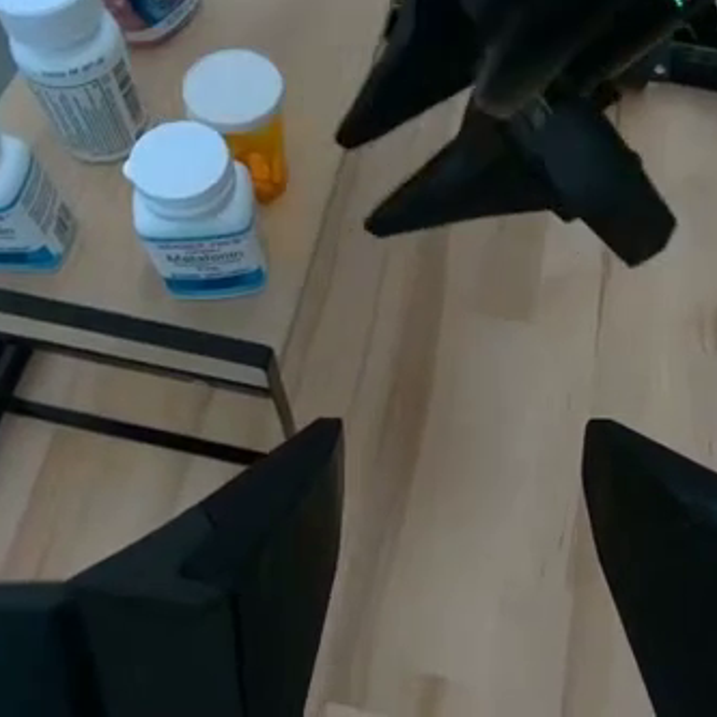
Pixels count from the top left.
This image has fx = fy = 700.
Measured from the camera, the white bottle at column 69, row 50 is 12.3 inches away.
Measured across, the white round cap at column 231, row 82 comes to 1.8 inches.
From the white round cap at column 231, row 82 to the white bottle at column 69, row 50 it is 2.9 inches.
